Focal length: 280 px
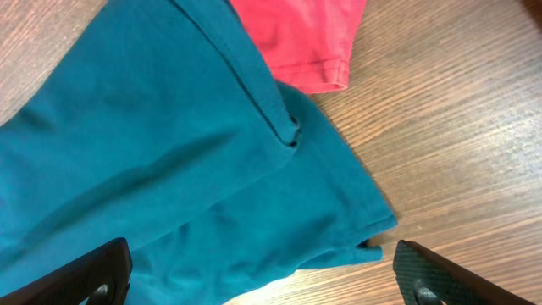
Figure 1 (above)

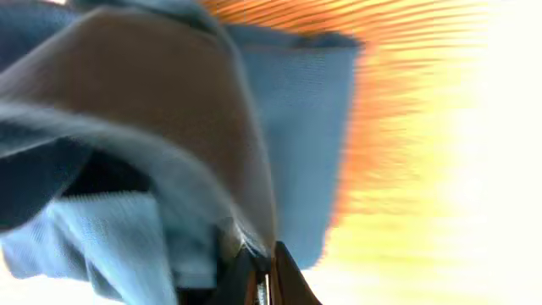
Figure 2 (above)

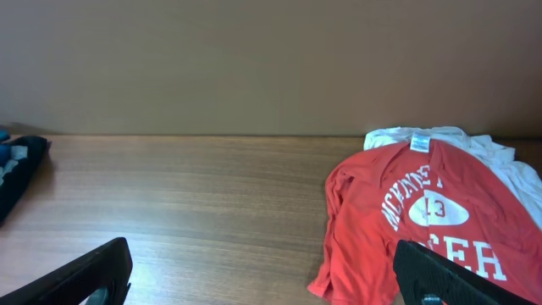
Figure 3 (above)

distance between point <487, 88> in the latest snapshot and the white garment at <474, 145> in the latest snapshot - 12.7 centimeters
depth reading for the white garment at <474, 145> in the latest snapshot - 50.6 centimeters
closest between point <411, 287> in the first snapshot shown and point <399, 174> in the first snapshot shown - point <411, 287> in the first snapshot shown
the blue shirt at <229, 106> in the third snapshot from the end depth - 18.8 centimeters
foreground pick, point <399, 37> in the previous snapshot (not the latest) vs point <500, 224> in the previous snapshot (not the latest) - point <399, 37> in the previous snapshot (not the latest)
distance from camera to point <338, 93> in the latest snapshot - 46.6 centimeters
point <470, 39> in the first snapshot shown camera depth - 17.1 centimeters
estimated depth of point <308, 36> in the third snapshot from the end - 17.9 centimeters
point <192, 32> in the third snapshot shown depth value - 38.8 centimeters
